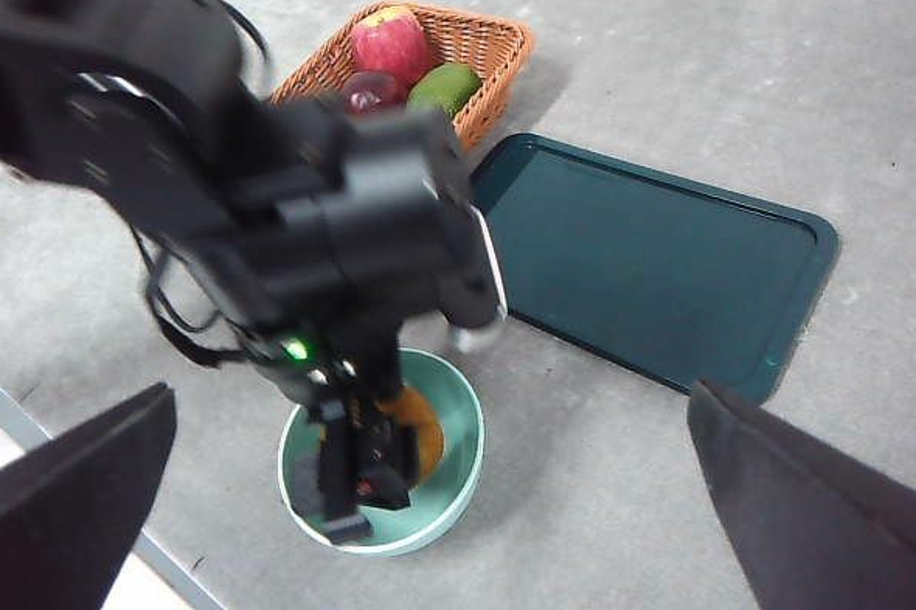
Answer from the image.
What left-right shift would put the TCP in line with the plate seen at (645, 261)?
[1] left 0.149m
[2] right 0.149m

2

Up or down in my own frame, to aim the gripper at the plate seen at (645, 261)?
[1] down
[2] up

1

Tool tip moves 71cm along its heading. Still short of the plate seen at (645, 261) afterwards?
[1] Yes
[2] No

2

